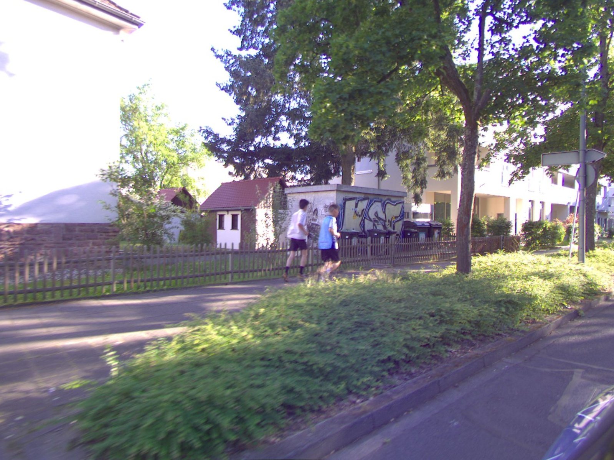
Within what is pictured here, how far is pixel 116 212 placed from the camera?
10.2 metres

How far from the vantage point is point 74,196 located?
960 centimetres

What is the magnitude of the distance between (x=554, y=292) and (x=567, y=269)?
7.96 ft

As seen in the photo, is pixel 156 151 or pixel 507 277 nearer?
pixel 507 277

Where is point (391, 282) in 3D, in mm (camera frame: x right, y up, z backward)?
(1362, -822, -6302)

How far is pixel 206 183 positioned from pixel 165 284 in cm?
4528

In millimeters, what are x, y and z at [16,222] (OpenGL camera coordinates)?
(-6854, 169, -8591)

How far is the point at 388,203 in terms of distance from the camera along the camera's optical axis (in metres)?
17.4

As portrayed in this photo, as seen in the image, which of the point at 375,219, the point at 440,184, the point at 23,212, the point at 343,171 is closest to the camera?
the point at 23,212

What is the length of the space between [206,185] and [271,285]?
150ft

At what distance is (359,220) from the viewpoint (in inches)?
625

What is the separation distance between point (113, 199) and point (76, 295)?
448cm

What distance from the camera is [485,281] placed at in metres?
6.88

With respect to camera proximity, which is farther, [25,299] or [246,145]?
[246,145]

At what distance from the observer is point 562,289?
7.57 m

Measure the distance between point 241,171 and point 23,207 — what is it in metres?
12.2

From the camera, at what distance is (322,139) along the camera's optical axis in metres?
6.40

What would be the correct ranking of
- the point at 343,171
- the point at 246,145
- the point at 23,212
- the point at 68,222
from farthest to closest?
the point at 343,171 → the point at 246,145 → the point at 68,222 → the point at 23,212

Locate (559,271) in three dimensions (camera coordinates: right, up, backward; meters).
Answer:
(5.38, -0.86, -8.50)

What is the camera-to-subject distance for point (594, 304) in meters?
7.69

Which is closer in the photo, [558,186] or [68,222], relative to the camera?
[68,222]

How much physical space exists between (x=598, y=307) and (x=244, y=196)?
1442 cm

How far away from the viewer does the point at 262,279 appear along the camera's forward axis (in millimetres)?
8755
